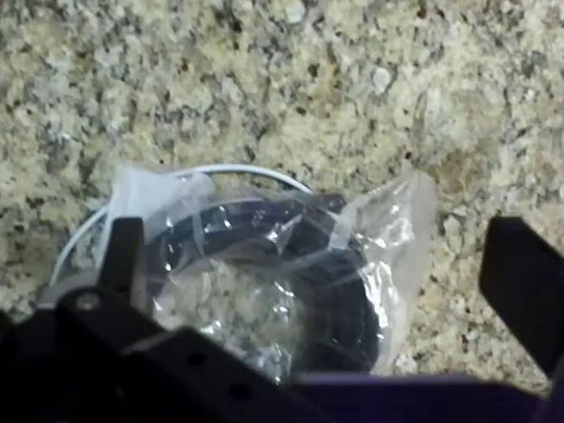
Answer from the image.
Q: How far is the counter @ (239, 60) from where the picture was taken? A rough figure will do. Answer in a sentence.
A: In this image, the depth of the counter @ (239, 60) is roughly 0.29 m.
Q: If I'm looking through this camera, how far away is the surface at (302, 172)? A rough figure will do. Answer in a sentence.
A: The distance from the camera to the surface at (302, 172) comes out to 0.31 m.
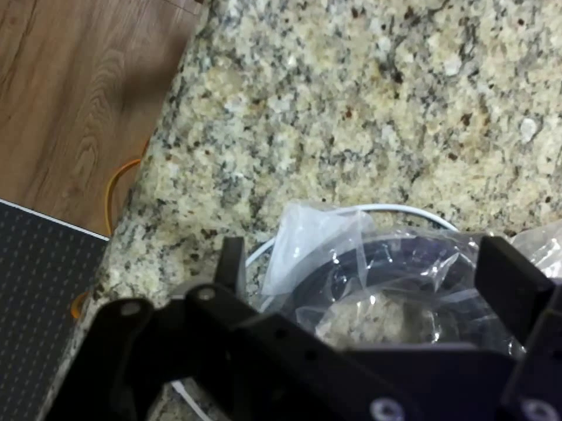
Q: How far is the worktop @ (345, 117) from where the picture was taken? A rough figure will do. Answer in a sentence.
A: In this image, the depth of the worktop @ (345, 117) is roughly 0.22 m.
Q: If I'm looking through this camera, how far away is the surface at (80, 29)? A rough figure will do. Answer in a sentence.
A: The distance from the camera to the surface at (80, 29) comes out to 0.96 m.
